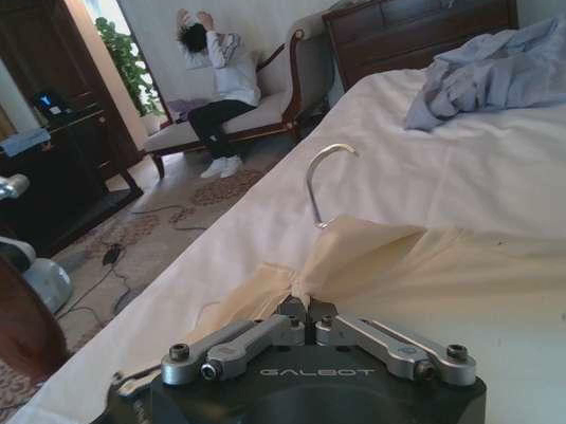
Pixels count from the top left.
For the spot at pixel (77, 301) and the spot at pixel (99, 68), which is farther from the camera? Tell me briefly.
Farther: the spot at pixel (99, 68)
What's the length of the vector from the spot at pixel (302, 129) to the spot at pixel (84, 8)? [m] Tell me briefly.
Just about 2.92 metres.
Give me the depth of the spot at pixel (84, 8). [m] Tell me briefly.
Roughly 4.49 metres.
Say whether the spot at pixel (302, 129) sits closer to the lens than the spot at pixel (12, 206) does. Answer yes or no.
No
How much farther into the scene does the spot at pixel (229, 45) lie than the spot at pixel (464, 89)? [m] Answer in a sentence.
It's 2.50 metres deeper.
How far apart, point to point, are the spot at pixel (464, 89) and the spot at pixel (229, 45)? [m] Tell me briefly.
Just about 2.85 metres.
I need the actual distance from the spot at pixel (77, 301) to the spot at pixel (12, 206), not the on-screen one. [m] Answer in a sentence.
They're about 1.06 metres apart.
